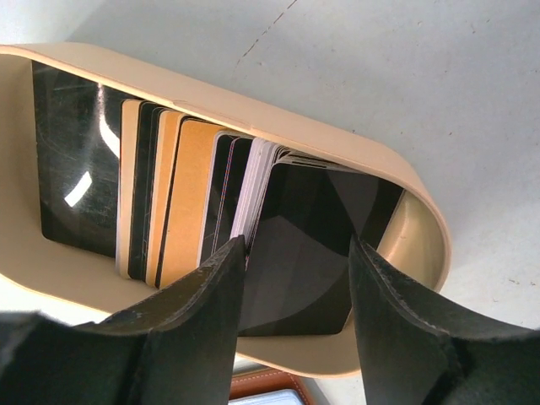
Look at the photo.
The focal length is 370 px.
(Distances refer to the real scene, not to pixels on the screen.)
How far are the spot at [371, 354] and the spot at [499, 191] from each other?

101 mm

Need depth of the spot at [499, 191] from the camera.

152 mm

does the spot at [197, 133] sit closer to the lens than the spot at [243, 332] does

yep

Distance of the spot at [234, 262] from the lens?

118 mm

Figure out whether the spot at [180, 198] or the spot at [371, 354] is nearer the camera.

the spot at [371, 354]

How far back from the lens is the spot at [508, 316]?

180 mm

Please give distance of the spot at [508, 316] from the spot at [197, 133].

180 mm

